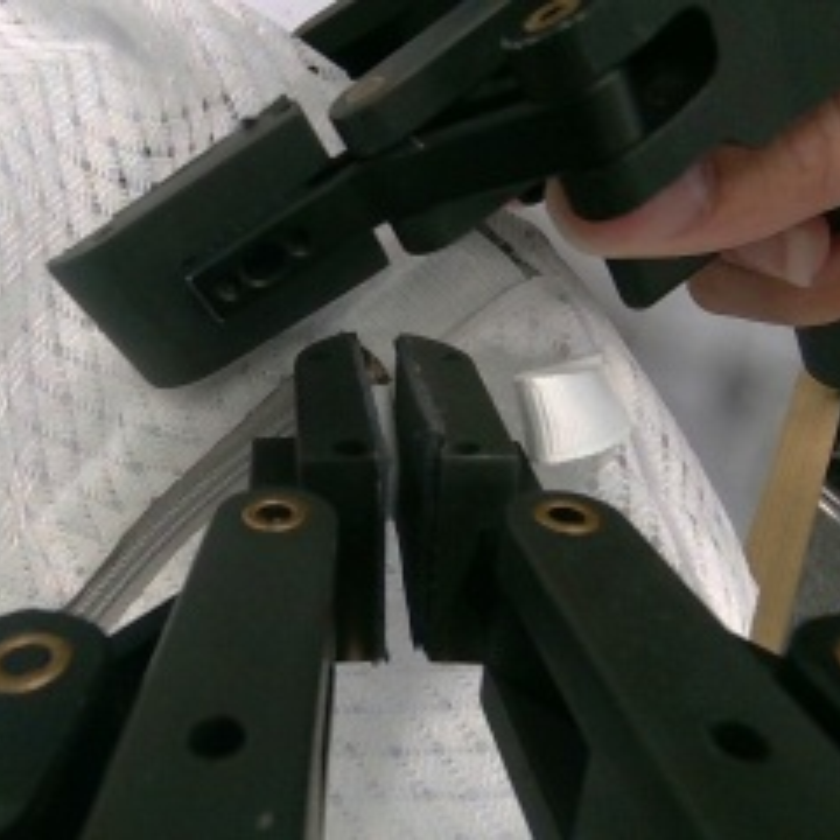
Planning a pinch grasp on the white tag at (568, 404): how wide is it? 1.5 centimetres
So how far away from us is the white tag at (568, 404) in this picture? 12.4 centimetres
